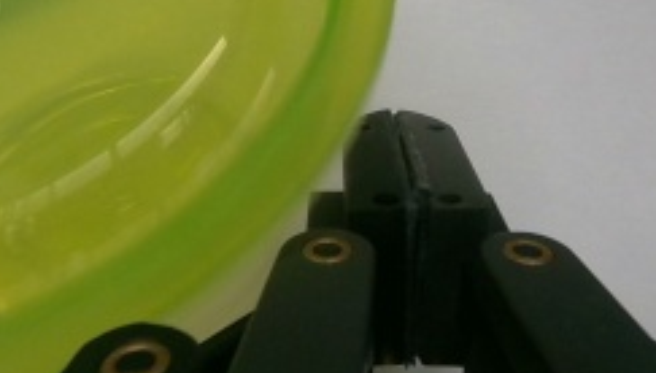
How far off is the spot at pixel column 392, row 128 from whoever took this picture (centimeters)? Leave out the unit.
10.8

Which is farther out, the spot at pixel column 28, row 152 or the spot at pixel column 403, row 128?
spot at pixel column 28, row 152

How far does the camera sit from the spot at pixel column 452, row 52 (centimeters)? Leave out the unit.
15.2

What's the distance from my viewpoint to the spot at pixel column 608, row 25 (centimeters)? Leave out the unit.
15.7

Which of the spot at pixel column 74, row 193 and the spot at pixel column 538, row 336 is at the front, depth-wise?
spot at pixel column 538, row 336

